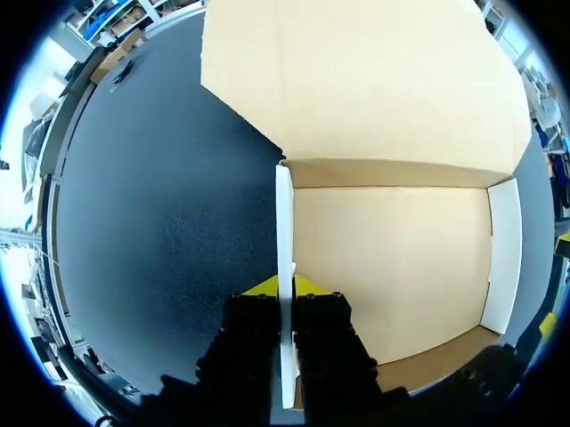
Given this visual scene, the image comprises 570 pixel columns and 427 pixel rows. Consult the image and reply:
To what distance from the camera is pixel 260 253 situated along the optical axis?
11.3cm

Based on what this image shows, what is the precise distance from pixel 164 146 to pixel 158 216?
2.47 inches

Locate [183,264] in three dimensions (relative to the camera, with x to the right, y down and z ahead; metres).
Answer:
(-0.074, 0.041, 0.118)

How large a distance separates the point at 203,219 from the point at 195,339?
9.8cm

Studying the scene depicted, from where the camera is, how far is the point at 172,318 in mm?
113

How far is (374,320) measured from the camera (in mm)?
98

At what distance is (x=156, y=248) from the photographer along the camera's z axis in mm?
122

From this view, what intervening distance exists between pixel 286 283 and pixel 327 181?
0.061 m

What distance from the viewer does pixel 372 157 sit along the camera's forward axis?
85mm

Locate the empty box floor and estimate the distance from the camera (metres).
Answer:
[392,268], 0.101 metres

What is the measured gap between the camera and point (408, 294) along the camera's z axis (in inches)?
3.81

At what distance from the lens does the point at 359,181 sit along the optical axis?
10.5 cm

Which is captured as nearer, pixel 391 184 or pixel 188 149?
pixel 391 184

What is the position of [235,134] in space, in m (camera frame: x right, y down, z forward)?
(-0.037, -0.054, 0.127)

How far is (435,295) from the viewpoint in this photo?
0.093 metres

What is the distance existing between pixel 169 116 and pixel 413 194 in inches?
8.51

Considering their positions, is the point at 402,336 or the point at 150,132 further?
the point at 150,132
